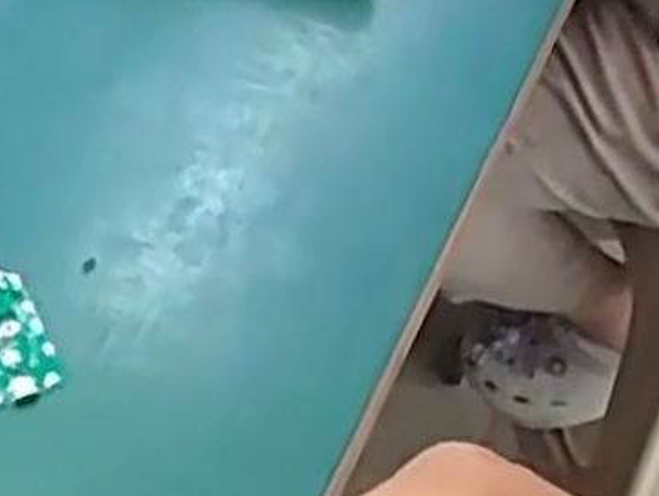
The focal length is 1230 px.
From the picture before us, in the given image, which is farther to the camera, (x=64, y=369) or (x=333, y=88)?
(x=333, y=88)

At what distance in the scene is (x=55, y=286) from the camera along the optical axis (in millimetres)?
485

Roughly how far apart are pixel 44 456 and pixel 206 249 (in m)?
0.114

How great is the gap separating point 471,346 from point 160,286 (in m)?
0.715

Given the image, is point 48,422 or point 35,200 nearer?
point 48,422

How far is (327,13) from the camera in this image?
0.643m

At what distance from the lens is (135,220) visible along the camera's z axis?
51.6 cm

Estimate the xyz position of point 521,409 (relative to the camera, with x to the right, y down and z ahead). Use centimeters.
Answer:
(17.8, 14.9, 116.1)

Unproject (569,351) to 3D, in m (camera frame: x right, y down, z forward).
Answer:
(0.214, 0.092, 1.116)

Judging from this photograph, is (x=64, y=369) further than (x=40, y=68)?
No

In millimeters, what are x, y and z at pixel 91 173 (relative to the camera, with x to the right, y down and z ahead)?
(-102, -32, 526)

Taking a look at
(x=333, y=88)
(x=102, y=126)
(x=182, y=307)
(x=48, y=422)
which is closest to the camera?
(x=48, y=422)

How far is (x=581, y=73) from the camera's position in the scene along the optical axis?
85.5 centimetres

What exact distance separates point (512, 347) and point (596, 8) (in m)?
0.405

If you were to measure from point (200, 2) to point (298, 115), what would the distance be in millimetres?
92

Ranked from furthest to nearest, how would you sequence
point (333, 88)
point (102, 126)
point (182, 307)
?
point (333, 88)
point (102, 126)
point (182, 307)

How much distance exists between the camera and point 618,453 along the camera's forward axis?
118.7cm

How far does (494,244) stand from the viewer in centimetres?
98.7

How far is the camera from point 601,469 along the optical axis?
1169mm

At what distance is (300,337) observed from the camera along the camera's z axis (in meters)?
0.502

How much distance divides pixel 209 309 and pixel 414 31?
0.224m

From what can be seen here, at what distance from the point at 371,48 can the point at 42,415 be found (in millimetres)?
270

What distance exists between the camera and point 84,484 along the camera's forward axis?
17.26 inches
